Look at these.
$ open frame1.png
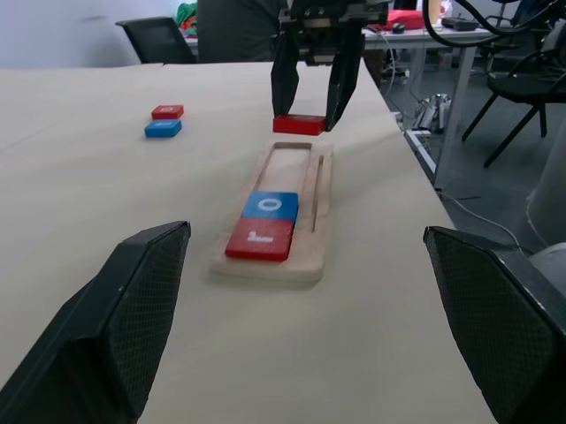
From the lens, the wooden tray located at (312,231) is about 19.4 centimeters away.
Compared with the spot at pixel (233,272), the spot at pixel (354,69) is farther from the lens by 7.2 centimeters.
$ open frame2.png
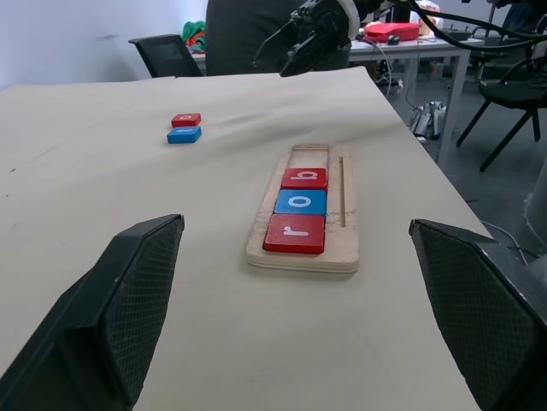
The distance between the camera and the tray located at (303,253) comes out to 17.6 centimeters.
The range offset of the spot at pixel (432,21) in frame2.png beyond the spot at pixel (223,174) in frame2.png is 10.3 centimeters.
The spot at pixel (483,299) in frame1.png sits 7.3 centimeters from the camera.
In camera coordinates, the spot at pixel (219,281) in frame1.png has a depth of 17.0 centimeters.
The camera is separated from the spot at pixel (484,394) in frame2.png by 6.8 centimeters.
